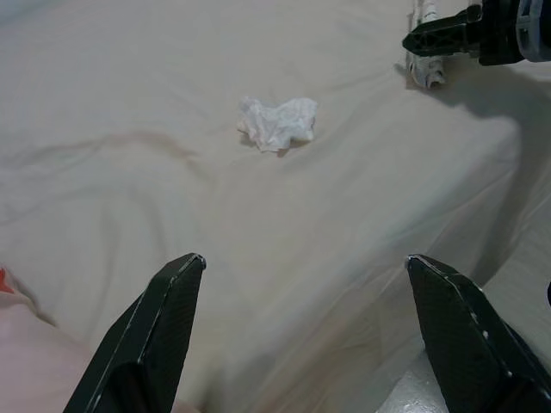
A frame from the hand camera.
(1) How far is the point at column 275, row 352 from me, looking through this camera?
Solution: Depth: 232 mm.
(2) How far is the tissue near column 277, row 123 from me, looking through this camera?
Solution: Depth: 326 mm.
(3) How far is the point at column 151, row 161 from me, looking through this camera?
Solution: Depth: 348 mm.
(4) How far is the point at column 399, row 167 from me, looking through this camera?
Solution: Depth: 291 mm.
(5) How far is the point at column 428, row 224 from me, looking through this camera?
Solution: Depth: 276 mm.
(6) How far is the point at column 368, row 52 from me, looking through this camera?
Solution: Depth: 386 mm.
